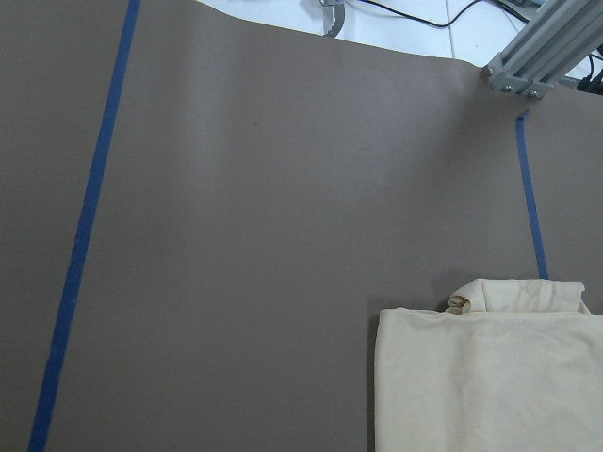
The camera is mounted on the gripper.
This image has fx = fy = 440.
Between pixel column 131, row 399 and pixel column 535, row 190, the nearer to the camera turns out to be pixel column 131, row 399.
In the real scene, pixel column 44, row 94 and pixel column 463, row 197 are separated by 372 millimetres, point to point.
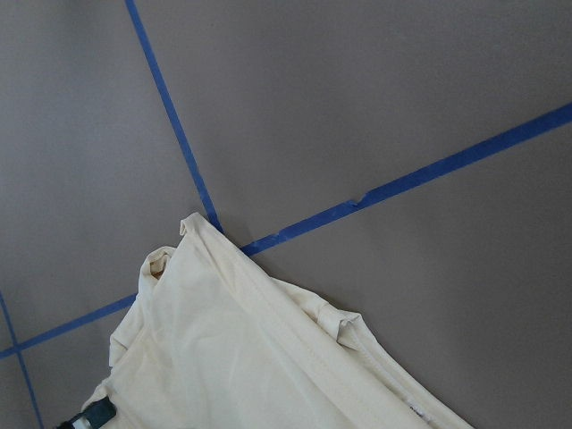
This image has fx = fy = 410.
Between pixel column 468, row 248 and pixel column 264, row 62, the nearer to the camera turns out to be pixel column 468, row 248.
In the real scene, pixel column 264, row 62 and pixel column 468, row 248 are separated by 205 millimetres, point to point.
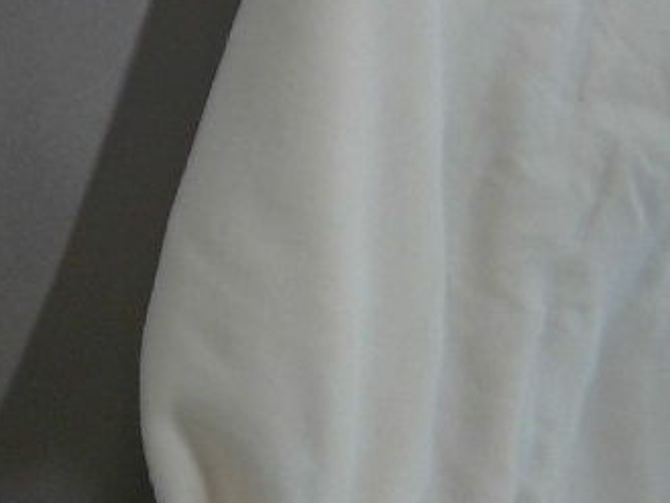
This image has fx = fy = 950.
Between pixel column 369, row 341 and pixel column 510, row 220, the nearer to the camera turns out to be pixel column 369, row 341.
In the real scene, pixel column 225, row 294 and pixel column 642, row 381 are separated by 127 millimetres, point to point.
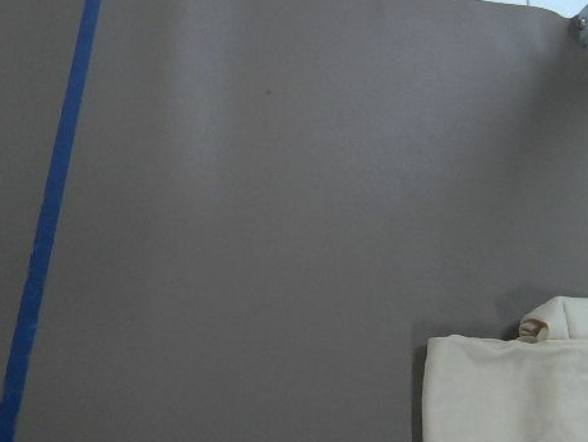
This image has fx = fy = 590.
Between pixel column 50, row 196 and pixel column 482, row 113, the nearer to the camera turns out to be pixel column 50, row 196.
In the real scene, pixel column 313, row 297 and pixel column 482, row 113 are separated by 194 millimetres, point to point.
